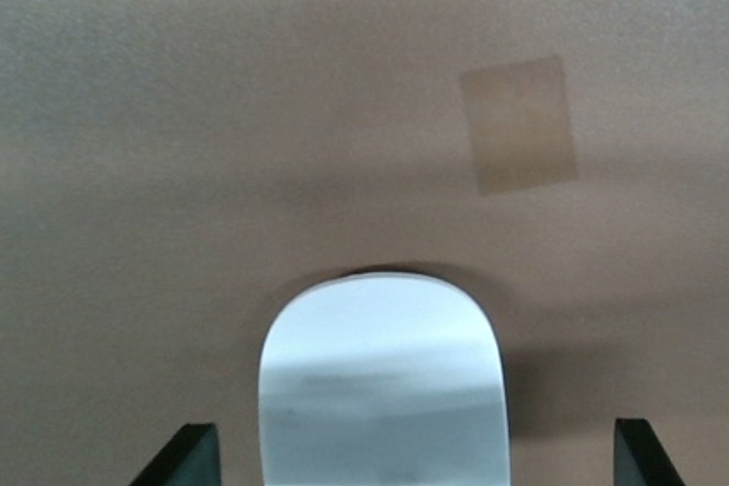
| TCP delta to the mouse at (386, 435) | left 0.8 cm; down 0.0 cm; back 0.0 cm |
